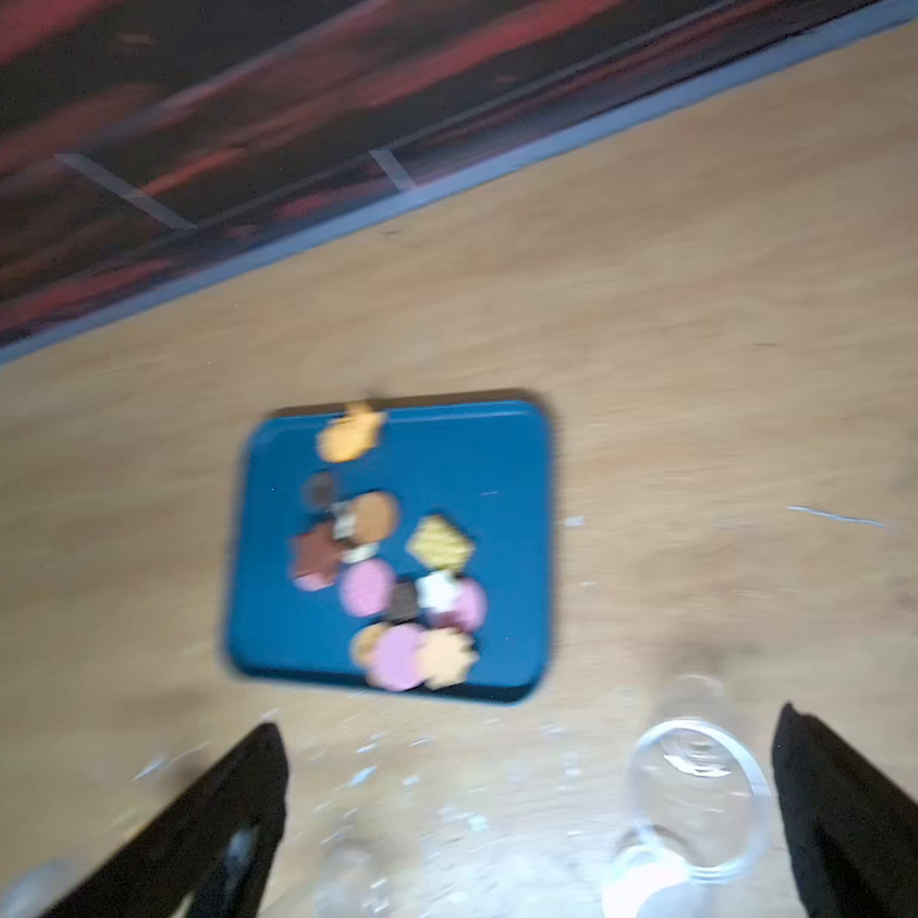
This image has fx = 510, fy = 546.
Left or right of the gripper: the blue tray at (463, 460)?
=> left
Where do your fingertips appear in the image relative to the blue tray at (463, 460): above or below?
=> below
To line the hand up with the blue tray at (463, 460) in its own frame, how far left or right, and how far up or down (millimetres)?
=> 56 to the left; 111 down
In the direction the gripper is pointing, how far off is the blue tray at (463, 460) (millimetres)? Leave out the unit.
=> 325
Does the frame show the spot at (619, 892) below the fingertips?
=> yes
